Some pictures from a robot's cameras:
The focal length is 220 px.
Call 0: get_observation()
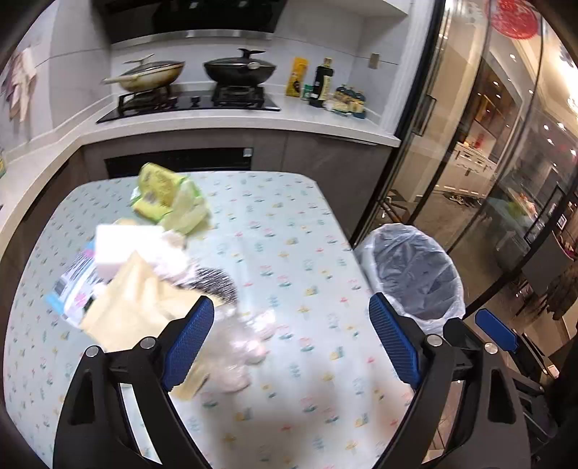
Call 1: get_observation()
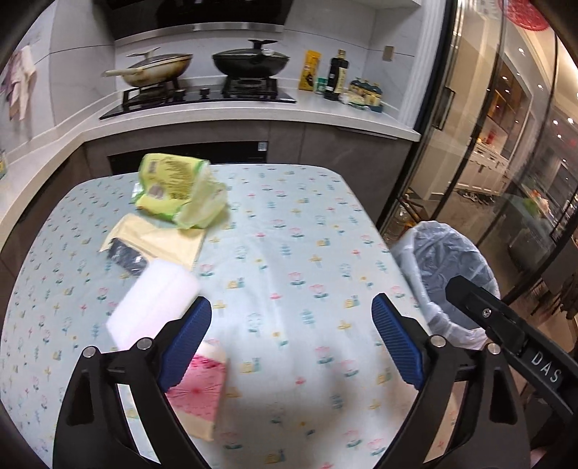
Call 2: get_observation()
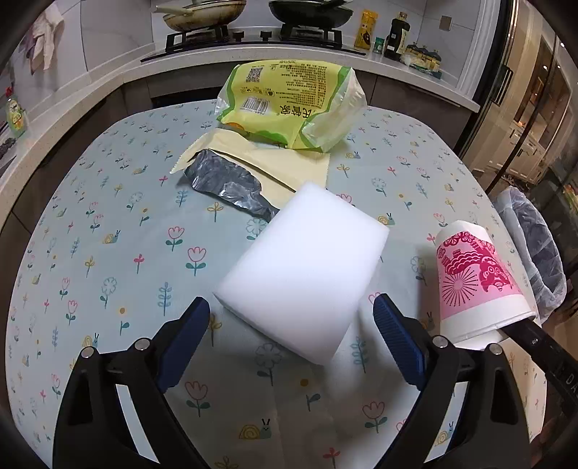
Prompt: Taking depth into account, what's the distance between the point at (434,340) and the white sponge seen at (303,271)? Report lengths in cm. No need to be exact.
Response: About 7 centimetres

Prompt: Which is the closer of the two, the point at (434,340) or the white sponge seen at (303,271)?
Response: The point at (434,340)

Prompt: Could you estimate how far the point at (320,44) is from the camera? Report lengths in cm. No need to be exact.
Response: About 55 centimetres

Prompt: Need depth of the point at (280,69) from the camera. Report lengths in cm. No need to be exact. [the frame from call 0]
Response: About 100 centimetres

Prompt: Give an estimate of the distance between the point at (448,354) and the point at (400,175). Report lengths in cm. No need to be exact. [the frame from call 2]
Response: About 22 centimetres

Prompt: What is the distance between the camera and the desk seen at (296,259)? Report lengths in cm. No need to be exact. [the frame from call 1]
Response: About 29 centimetres

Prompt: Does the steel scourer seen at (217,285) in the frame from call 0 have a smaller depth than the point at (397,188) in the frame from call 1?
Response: Yes

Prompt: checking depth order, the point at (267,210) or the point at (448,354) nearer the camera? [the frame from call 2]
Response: The point at (448,354)

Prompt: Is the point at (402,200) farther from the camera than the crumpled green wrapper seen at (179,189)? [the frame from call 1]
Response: Yes

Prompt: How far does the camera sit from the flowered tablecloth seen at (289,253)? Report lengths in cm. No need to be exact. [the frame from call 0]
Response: About 36 centimetres

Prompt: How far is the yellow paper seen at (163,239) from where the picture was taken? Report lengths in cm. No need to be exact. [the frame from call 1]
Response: About 26 centimetres

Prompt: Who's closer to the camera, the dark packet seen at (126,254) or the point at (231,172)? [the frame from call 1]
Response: The dark packet seen at (126,254)

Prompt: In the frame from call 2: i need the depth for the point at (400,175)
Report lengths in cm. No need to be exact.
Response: About 23 centimetres

